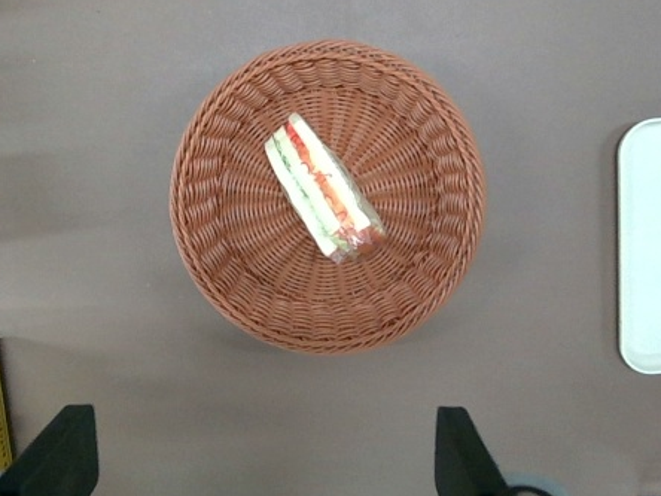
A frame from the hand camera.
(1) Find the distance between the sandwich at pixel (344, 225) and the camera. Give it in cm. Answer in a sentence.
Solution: The scene depth at the sandwich at pixel (344, 225) is 47.0 cm.
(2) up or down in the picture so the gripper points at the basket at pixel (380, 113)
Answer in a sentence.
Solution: In my own camera frame, to point at the basket I have to go up.
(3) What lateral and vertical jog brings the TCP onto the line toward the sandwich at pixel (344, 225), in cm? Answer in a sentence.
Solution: The in-plane displacement between the gripper axis and the sandwich at pixel (344, 225) amounts to 3.9 cm to the right and 0.4 cm up.
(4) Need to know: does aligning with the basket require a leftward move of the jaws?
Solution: Nope.
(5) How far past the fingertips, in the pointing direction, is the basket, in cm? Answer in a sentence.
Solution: Moving straight along its axis, the tool tip reaches the level of the basket after 42.2 cm.
